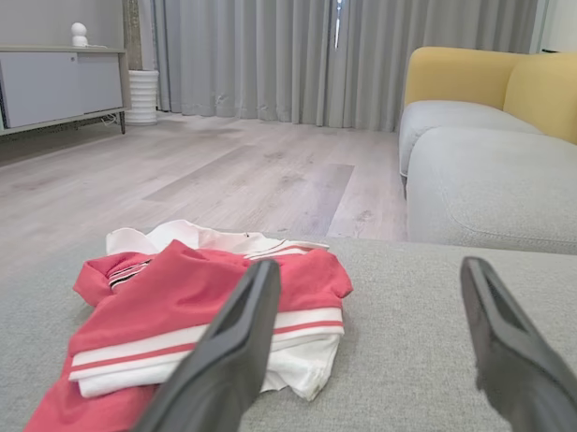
Looking through the camera, pixel x=144, y=0 is about 3.78 metres away.
Pixel x=41, y=296 and pixel x=46, y=171 sit about 1.97 metres from each other.
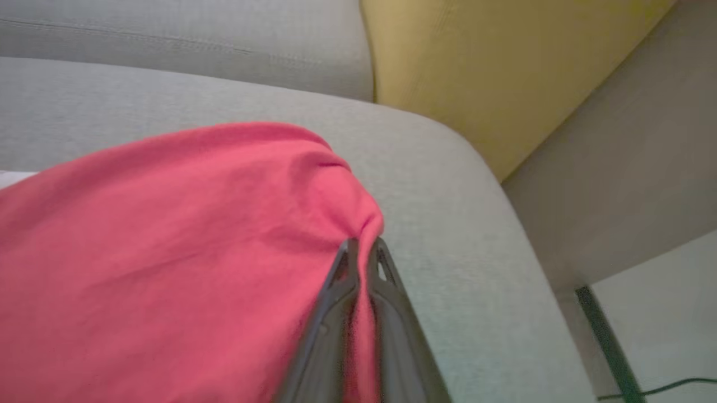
Looking through the camera, pixel x=536, y=279 is about 0.25 metres away.
Pixel x=221, y=45 and pixel x=495, y=126 sit about 0.42 metres from each other.
